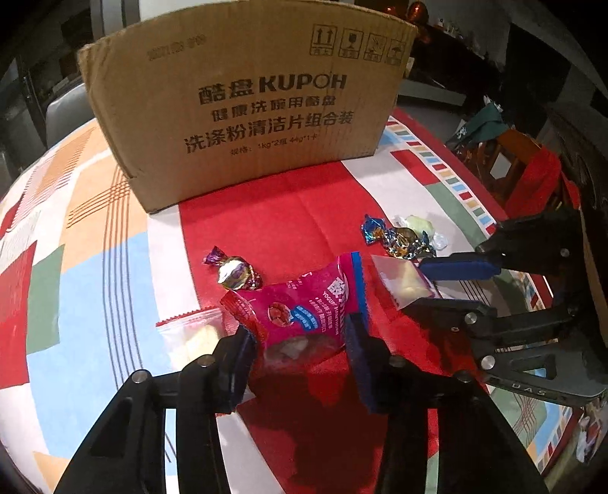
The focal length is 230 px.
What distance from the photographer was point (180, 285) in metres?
0.14

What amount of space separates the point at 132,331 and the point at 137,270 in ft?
0.15

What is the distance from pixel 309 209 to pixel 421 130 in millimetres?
251

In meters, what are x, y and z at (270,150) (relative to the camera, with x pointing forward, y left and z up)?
(0.171, 0.024, 0.086)

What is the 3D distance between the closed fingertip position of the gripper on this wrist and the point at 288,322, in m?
0.03

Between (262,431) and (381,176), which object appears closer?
(262,431)

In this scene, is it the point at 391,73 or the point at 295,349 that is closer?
the point at 295,349

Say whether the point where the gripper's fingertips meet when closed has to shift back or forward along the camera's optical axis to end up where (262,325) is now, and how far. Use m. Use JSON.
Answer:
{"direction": "back", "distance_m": 0.031}

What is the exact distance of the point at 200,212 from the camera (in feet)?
0.57

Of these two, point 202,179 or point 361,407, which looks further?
point 202,179

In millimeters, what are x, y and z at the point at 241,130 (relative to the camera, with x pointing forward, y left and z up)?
(143, 42, 89)

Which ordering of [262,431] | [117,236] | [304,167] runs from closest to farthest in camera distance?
[262,431], [117,236], [304,167]

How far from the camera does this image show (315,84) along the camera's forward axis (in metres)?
0.13

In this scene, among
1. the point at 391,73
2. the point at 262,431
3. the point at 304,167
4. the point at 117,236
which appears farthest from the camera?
the point at 304,167

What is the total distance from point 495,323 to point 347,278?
8.4 cm

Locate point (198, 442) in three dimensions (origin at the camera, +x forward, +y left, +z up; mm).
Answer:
(42, 27, -48)

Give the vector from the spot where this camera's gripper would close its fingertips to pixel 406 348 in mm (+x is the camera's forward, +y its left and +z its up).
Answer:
(2, -68, -24)

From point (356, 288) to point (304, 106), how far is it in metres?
0.13

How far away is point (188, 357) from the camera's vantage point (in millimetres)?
113

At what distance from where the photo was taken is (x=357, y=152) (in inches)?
8.36

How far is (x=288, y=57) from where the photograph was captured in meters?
0.10

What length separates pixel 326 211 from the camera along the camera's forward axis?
18.2cm

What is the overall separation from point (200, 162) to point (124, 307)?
0.12 meters

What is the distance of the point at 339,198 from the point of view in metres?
0.19

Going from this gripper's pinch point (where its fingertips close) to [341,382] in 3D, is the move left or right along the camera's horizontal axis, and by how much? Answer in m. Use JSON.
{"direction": "right", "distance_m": 0.023}

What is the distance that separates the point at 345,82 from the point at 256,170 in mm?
103

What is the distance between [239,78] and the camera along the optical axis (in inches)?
4.17
